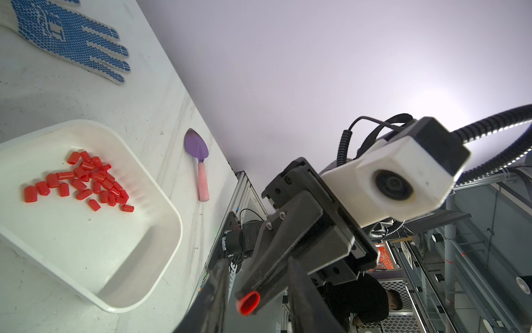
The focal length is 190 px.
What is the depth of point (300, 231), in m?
0.134
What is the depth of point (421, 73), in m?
0.534
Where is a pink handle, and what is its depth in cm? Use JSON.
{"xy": [202, 177], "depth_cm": 52.9}
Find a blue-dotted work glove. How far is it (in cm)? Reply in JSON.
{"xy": [61, 31], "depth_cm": 32.3}
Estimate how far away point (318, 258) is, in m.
0.133
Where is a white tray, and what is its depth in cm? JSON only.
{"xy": [108, 251], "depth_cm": 30.2}
